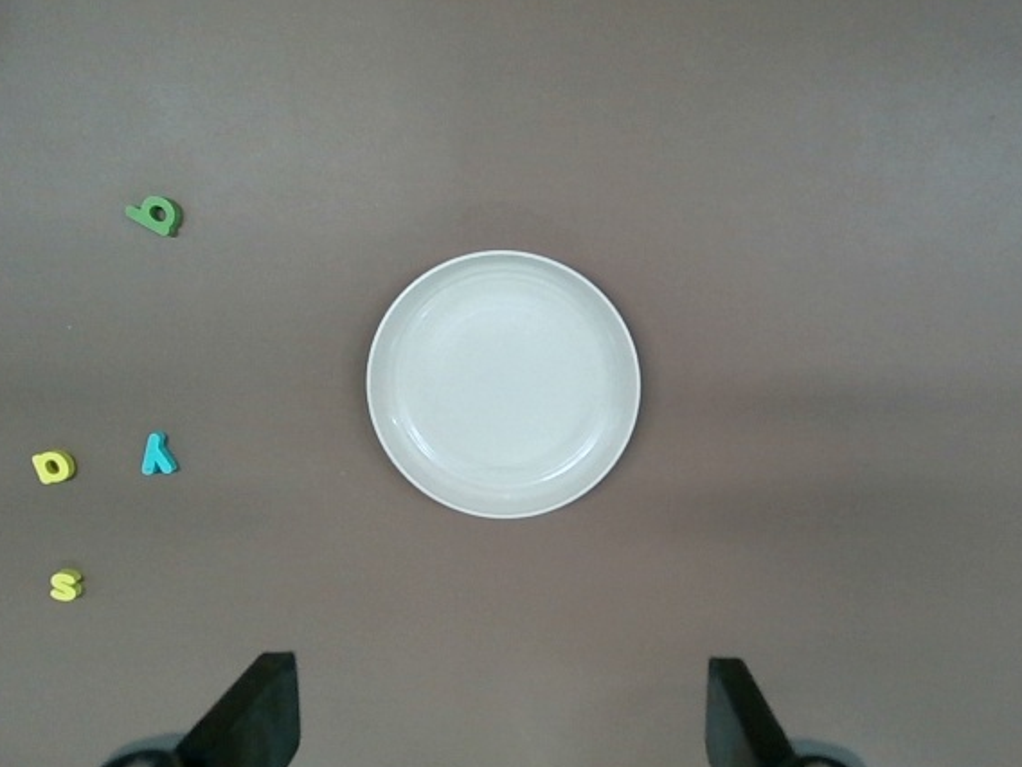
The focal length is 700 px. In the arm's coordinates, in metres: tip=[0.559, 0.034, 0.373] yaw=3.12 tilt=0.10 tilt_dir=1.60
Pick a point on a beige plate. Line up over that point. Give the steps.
Beige plate: pixel (506, 386)
Going straight down, the gripper lands at: (533, 390)
Offset right in the image: about -0.020 m
Offset up in the image: about 0.004 m
Image right, in the arm's axes = (cos(yaw), sin(yaw)) = (cos(3.12), sin(3.12)) = (-1.000, 0.022)
Image up, in the arm's axes = (-sin(yaw), cos(yaw)) = (-0.022, -1.000)
Move = offset right * image right + offset up * image up = -0.020 * (-1.000, 0.022) + 0.004 * (-0.022, -1.000) = (0.020, -0.004) m
New position = tip + move = (0.559, 0.034) + (0.020, -0.004) = (0.579, 0.030) m
Distance to move = sqrt(0.020^2 + (-0.004)^2) = 0.02040 m
Already lined up (within 0.02 m)? 0.02040 >= 0.02, so no
